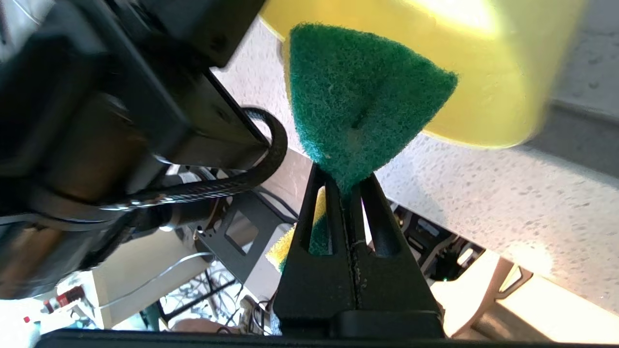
The distance between the camera and the surface at (538,322) comes out to 43.8 in.
Comparing the surface at (213,132) and the surface at (25,314), the smaller distance from the camera belongs to the surface at (213,132).
Comparing the surface at (152,222) and the surface at (27,214), the smaller distance from the camera belongs to the surface at (27,214).
The surface at (59,315) has a depth from the camera of 57.2 in.
From the viewpoint of this photo, the surface at (195,208) is 19.4 in away.
In the real scene, the surface at (59,315) and the surface at (152,222) are separated by 59.7 in, point to point.
